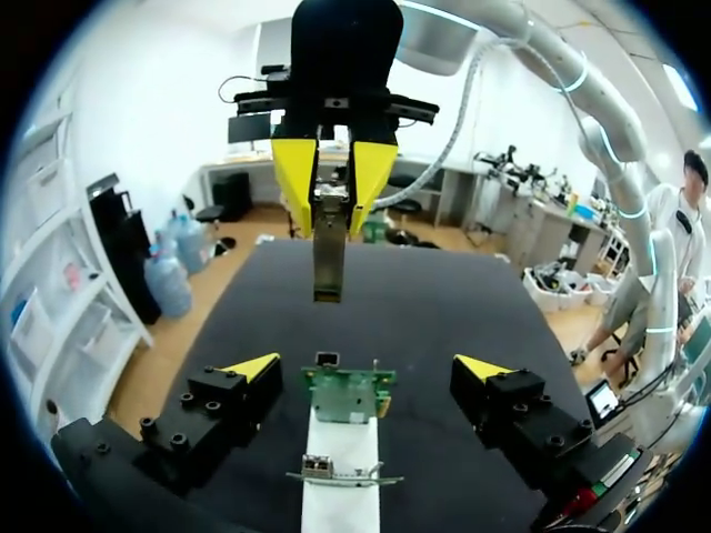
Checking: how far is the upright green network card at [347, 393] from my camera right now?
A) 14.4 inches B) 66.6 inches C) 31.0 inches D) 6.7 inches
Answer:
D)
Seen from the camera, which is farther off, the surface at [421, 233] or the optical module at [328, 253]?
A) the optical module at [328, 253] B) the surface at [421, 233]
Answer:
B)
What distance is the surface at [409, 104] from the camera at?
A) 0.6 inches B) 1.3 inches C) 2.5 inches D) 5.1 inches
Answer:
D)
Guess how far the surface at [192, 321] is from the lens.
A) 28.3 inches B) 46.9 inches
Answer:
B)
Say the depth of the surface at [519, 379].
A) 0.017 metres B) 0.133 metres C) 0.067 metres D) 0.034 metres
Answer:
C)
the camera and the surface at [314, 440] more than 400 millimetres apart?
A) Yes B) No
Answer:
B)
